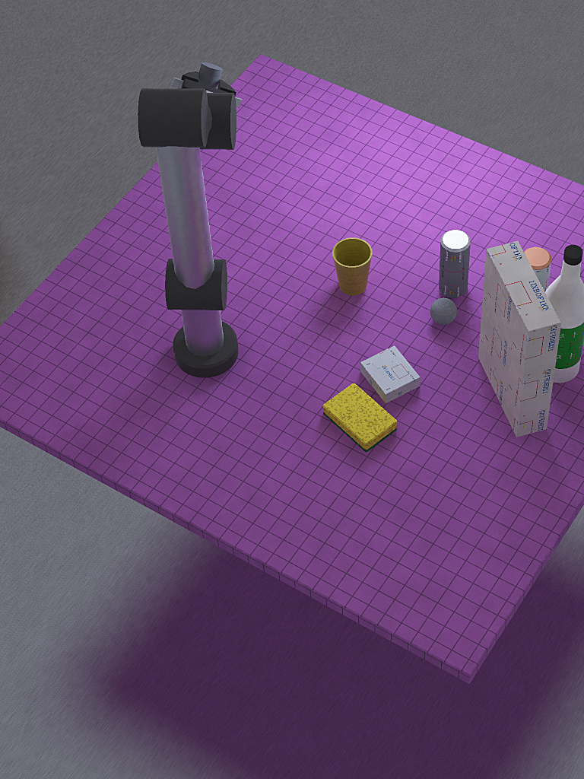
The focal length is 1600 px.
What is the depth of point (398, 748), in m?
3.075
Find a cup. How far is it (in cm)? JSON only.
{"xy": [352, 265], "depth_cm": 295.3}
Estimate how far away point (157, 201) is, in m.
3.113
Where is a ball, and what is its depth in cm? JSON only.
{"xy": [443, 311], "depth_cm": 285.6}
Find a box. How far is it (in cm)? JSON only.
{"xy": [390, 374], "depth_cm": 279.6}
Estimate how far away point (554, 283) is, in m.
2.653
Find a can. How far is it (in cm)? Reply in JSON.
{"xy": [454, 263], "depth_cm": 284.8}
